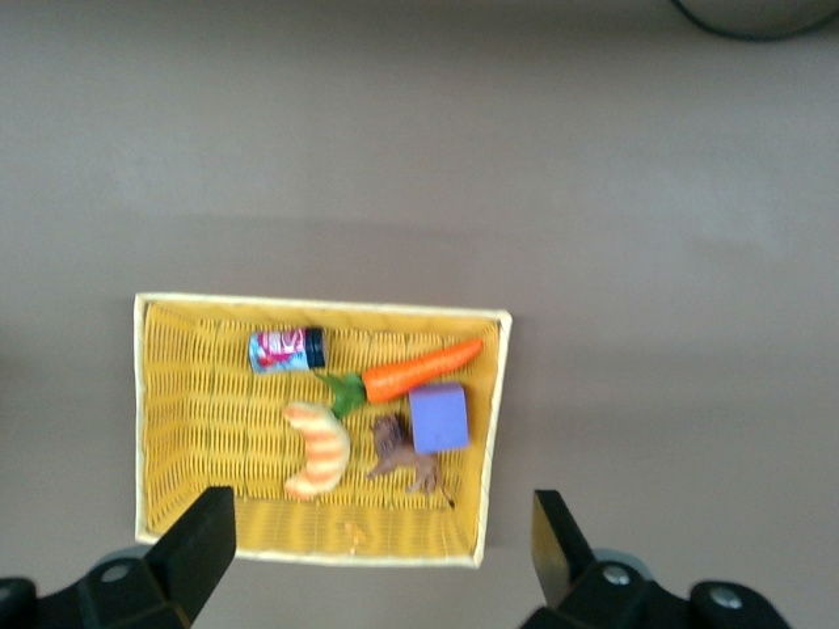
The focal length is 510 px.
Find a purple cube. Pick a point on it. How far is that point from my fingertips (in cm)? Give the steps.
Where the fingertips would meet: at (389, 501), depth ≈ 16.4 cm
Purple cube: at (438, 405), depth ≈ 54.8 cm
Forward = object depth - fingertip depth = 54.8 - 16.4 = 38.4 cm
Right of the fingertips ≈ 2.8 cm
Down from the fingertips ≈ 3.6 cm
Distance = √(forward² + right² + down²) = √(38.4² + 2.8² + 3.6²) = 38.7 cm
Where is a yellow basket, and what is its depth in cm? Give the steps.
Pixel: (211, 426)
Edge pixels: (137, 422), (493, 441)
Size in the image = √((493 - 137)² + (441 - 422)²) = 357 px
True size ≈ 38.3 cm
Depth = focal length · true size / size in the image = 510 · 38.3 / 357 = 54.7 cm
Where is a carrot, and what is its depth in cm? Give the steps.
Pixel: (388, 380)
Edge pixels: (365, 388), (475, 356)
Size in the image = √((475 - 365)² + (388 - 356)²) = 115 px
True size ≈ 12.7 cm
Depth = focal length · true size / size in the image = 510 · 12.7 / 115 = 56.3 cm
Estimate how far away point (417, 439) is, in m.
0.55
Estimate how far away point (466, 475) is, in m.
0.59
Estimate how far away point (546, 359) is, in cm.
60.6
